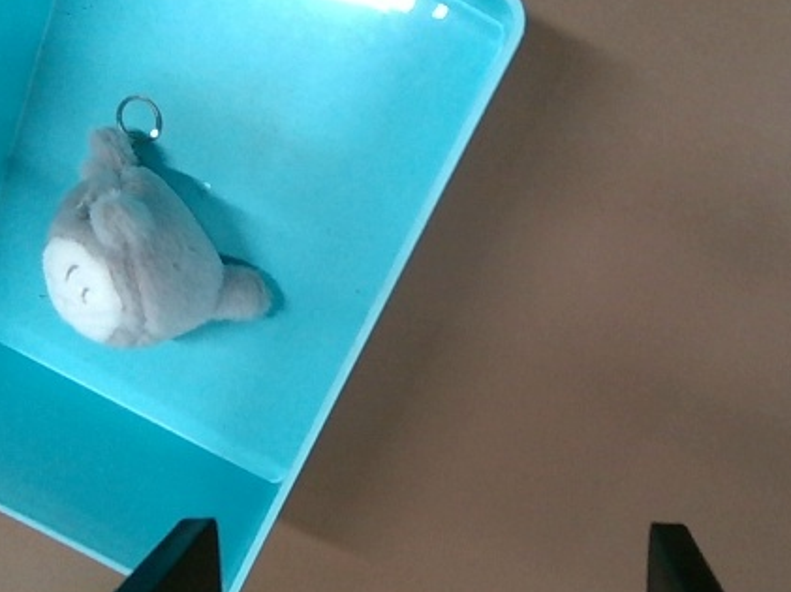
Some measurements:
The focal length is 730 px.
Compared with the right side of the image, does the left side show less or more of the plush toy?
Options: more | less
more
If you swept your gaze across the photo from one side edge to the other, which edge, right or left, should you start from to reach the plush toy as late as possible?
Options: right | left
right
